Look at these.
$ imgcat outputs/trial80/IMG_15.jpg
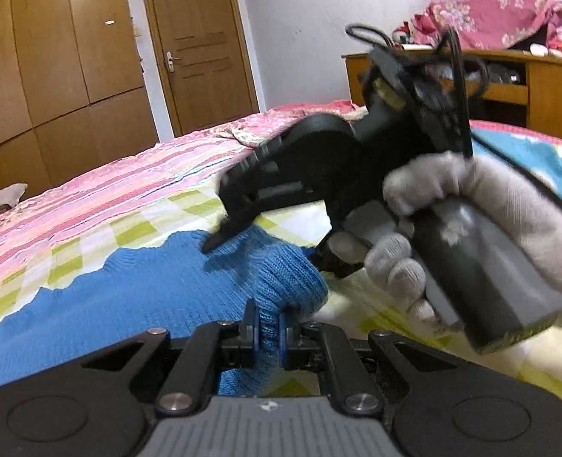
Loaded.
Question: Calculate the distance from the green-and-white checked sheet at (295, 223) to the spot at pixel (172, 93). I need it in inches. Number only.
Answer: 104.7

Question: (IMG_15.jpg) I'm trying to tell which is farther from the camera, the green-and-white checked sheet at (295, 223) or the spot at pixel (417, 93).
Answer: green-and-white checked sheet at (295, 223)

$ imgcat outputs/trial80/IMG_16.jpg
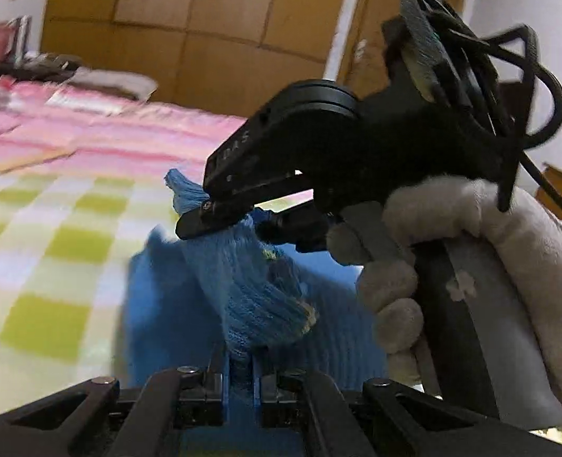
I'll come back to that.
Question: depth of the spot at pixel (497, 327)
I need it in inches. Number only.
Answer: 4.9

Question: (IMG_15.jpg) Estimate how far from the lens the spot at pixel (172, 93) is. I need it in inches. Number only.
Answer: 99.5

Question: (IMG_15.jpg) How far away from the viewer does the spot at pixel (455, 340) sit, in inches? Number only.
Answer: 7.5

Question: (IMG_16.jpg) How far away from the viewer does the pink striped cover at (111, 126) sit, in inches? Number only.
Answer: 31.2

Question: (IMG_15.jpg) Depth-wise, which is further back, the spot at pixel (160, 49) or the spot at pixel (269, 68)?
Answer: spot at pixel (269, 68)

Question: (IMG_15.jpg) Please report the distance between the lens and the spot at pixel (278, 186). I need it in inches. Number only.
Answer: 8.6

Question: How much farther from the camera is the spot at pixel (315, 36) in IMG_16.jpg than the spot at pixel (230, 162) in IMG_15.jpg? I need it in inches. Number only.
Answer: 56.6

